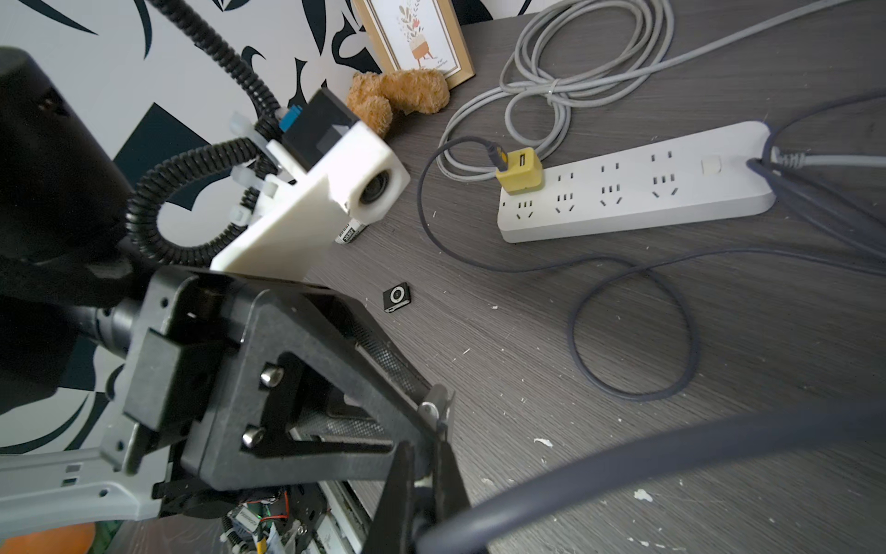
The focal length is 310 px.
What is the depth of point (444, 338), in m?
0.376
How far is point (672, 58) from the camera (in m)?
0.352
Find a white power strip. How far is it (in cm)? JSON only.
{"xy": [684, 179], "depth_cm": 27.3}
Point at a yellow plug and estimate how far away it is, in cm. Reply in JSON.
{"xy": [524, 176], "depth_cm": 31.7}
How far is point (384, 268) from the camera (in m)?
0.478
